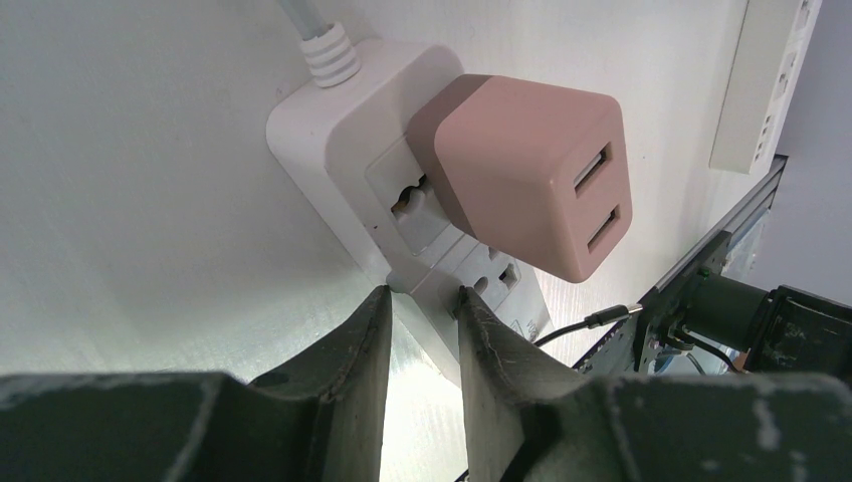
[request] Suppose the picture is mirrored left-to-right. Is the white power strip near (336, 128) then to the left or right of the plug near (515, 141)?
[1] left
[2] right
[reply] 2
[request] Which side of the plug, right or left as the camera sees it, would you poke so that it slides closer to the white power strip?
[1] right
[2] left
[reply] 1
